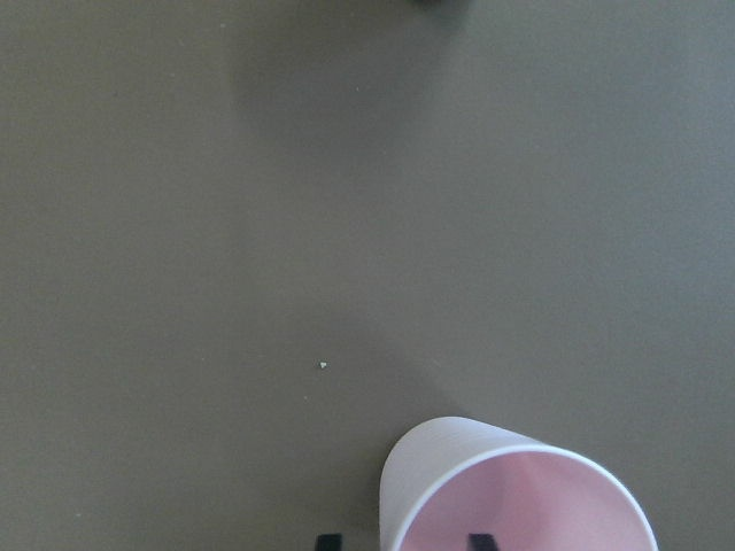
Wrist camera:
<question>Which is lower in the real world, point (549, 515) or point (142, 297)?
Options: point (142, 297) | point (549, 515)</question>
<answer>point (142, 297)</answer>
